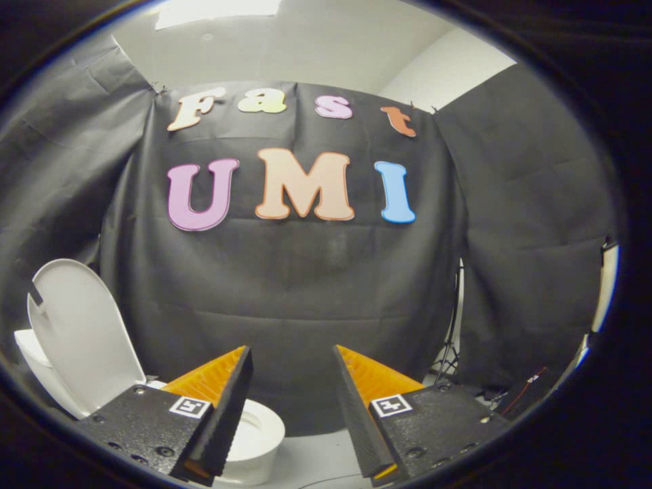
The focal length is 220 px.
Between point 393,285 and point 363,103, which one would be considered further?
point 363,103

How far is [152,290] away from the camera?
1.857ft

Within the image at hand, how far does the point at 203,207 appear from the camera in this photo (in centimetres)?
66.7

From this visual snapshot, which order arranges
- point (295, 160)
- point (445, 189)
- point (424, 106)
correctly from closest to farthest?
point (295, 160)
point (445, 189)
point (424, 106)

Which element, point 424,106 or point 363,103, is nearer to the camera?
point 363,103

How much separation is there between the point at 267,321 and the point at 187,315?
10.93 inches

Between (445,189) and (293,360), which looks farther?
(445,189)

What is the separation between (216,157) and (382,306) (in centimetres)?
89.5

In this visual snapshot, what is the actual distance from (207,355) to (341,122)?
1255 mm

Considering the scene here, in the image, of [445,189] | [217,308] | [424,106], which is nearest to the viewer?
[217,308]

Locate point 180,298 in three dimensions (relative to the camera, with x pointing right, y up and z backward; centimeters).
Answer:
(-48.1, -20.8, -59.1)

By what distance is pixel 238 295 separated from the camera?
2.113ft

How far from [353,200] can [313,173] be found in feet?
0.622

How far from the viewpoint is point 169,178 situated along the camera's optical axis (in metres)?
0.645

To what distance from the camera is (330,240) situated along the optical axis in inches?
29.66

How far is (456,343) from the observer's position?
968 millimetres

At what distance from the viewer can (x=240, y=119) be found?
0.758 m

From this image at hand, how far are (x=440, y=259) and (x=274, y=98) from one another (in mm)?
1167

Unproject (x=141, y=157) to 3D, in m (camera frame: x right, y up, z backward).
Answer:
(-0.773, 0.449, -0.607)

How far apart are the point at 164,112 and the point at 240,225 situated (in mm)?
881

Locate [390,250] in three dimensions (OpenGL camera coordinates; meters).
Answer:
(0.248, -0.024, -0.808)

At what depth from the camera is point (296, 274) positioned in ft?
2.311

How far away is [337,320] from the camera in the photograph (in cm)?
70.5
